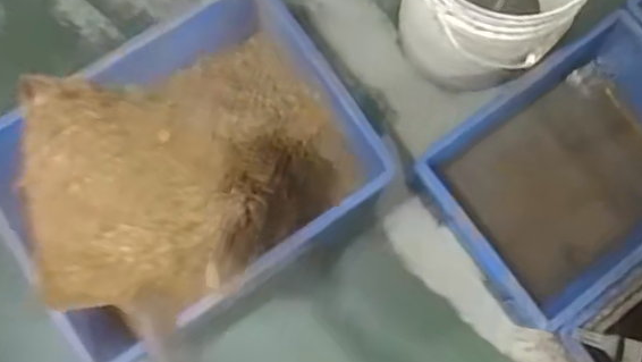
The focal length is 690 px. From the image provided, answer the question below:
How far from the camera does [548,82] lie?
119.9 centimetres

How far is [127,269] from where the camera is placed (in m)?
0.682

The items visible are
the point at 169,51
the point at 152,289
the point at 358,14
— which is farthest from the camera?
the point at 358,14

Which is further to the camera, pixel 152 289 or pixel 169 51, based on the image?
pixel 169 51

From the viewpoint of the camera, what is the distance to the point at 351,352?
4.075ft

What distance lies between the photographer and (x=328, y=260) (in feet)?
4.061

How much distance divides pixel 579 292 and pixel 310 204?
0.476 metres

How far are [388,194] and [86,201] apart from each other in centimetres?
75.6

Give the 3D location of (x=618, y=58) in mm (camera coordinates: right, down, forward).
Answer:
(560, -230, 1244)

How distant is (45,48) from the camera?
1.381 metres

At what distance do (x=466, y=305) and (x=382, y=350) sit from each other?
7.00 inches

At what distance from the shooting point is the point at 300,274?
4.063 ft

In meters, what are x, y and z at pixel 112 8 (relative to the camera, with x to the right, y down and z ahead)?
(-0.409, -0.344, 1.392)

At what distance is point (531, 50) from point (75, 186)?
2.601 ft

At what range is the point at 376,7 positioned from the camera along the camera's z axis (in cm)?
136.4

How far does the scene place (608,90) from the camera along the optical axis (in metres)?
1.312

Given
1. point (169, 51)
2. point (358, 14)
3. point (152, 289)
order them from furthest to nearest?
point (358, 14), point (169, 51), point (152, 289)

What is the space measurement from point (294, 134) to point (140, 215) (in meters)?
0.558

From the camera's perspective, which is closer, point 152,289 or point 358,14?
point 152,289

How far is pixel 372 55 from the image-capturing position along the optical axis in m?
1.381

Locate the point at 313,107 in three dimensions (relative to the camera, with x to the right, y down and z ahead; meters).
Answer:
(-0.010, -0.133, 1.230)

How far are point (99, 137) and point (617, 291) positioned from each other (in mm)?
860
